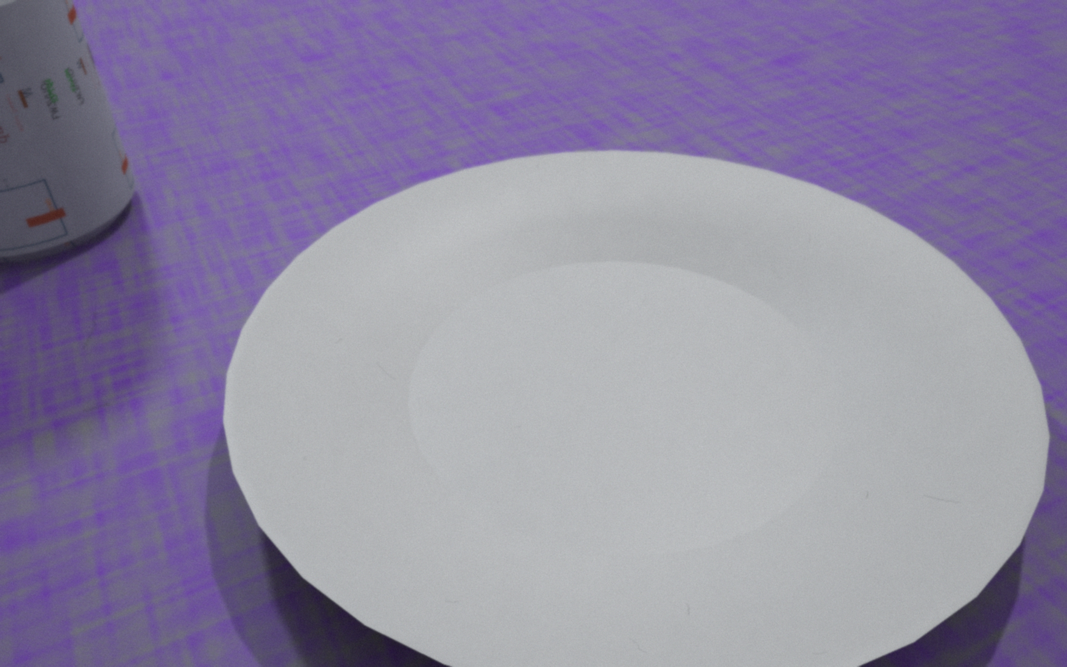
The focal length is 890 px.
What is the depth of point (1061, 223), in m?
0.297
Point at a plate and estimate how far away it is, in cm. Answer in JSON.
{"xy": [635, 419], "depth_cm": 22.5}
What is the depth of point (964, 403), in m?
0.211
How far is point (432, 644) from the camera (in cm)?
15.9
